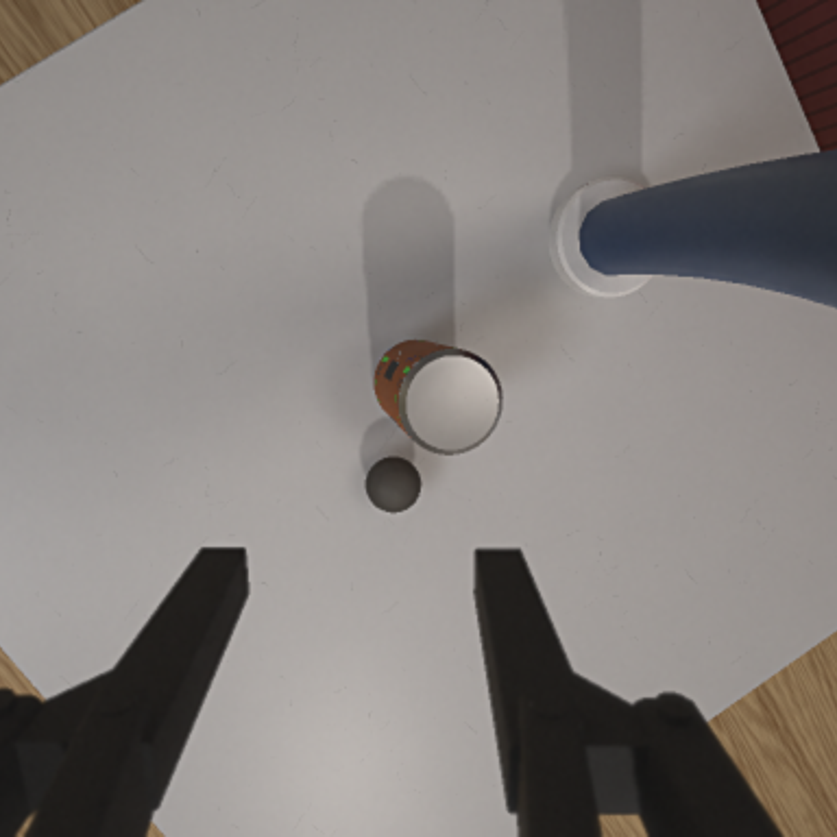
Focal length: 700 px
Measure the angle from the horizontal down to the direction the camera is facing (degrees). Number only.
75
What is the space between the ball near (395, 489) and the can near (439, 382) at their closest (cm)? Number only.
2.4
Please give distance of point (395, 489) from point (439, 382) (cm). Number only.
11.8
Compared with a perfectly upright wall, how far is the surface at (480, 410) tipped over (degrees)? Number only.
90
